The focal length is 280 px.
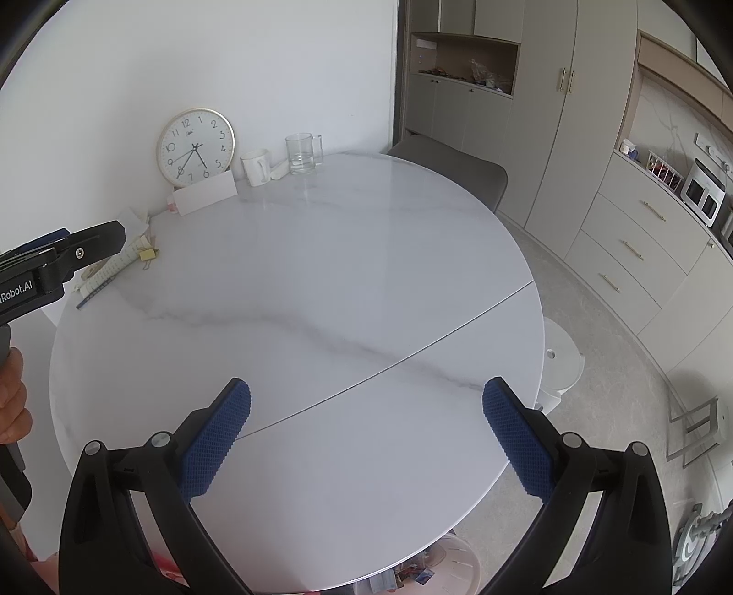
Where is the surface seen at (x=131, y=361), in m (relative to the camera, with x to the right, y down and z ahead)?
(-0.435, 0.114, 0.382)

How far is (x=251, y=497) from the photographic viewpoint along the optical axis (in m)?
0.27

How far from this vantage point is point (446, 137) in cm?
210.2

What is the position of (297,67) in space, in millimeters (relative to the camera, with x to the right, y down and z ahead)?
(-211, -719, 627)

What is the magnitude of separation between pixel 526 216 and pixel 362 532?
215.1cm

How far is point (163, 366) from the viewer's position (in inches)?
15.09

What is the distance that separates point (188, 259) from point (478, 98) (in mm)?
2186

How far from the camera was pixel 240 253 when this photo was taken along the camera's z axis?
1.849 ft

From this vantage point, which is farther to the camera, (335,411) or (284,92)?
(284,92)

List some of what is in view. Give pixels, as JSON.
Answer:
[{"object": "see-through bin", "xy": [440, 568]}]

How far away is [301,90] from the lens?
697 mm

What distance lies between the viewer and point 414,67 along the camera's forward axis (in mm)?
1984

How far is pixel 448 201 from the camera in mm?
705

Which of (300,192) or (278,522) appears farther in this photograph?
(300,192)

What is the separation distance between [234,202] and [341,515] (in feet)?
2.56

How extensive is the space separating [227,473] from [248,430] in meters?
0.07

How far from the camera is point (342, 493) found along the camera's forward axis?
0.937 feet

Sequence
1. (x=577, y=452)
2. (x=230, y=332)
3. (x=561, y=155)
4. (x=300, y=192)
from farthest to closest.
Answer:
(x=561, y=155), (x=300, y=192), (x=230, y=332), (x=577, y=452)
